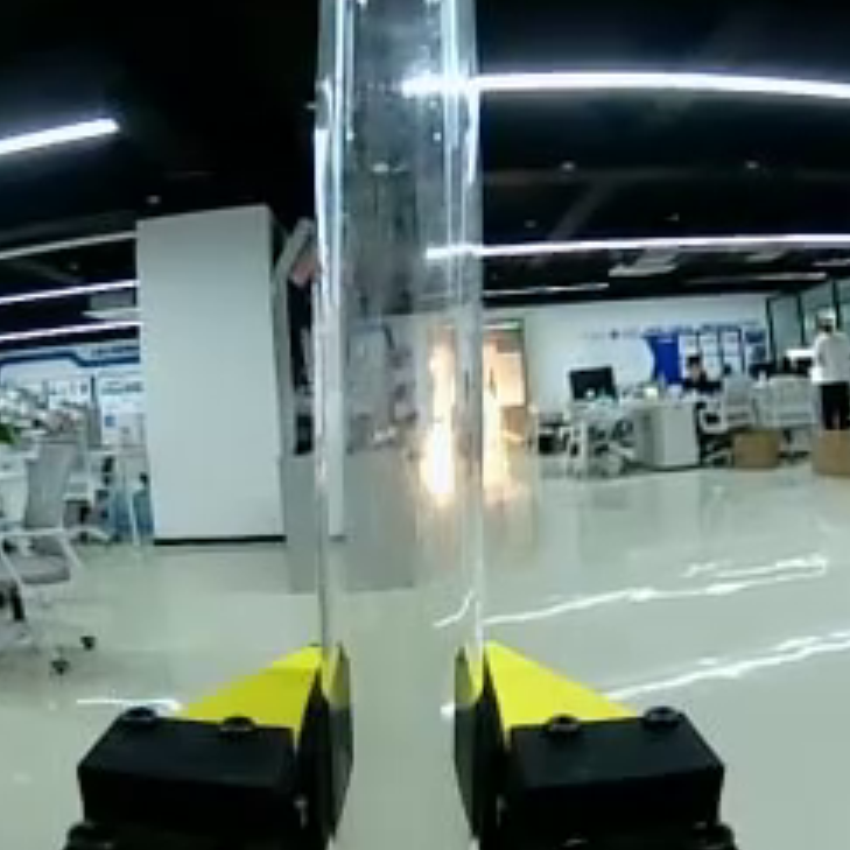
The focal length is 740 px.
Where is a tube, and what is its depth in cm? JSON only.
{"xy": [393, 113], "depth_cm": 10.2}
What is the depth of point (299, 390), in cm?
538.4
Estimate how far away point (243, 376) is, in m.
4.962
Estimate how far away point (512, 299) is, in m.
5.402
